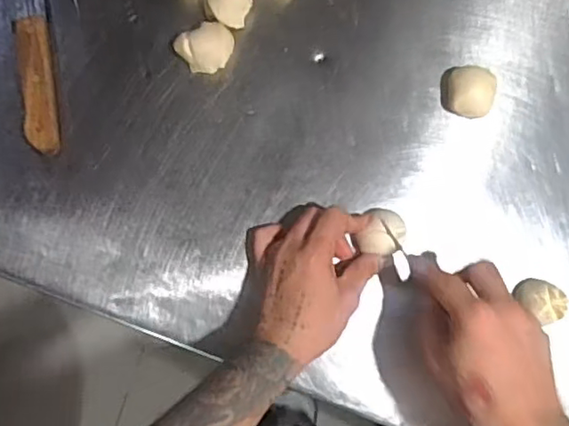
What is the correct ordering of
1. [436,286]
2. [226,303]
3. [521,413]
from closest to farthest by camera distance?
1. [521,413]
2. [436,286]
3. [226,303]

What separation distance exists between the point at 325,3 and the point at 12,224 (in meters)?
0.352

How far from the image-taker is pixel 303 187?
56.6cm

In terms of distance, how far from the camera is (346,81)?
1.874ft

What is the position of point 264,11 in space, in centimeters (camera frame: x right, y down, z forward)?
(-1.9, -19.4, 58.2)

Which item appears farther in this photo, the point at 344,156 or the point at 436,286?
the point at 344,156

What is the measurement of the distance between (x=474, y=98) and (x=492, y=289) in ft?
0.609

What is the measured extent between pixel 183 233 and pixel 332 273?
0.147m

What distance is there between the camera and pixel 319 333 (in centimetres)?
49.0

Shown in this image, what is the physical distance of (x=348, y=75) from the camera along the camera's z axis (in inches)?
22.48

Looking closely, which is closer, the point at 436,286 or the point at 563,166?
the point at 436,286

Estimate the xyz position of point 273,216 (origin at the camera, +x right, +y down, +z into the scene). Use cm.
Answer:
(-0.9, 0.2, 56.3)

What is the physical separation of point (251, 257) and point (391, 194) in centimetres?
14.2

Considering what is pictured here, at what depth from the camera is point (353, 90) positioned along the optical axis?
0.569 meters

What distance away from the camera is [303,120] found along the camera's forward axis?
57.1 cm

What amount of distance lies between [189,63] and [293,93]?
0.326 ft

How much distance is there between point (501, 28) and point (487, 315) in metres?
0.294

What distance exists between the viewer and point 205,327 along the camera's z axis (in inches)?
21.74

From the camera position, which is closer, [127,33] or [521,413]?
[521,413]

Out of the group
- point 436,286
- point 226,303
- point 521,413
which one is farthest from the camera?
point 226,303

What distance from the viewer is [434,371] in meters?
0.458

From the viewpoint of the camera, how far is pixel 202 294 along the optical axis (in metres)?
0.553

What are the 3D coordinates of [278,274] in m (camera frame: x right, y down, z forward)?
(-0.004, 0.049, 0.497)
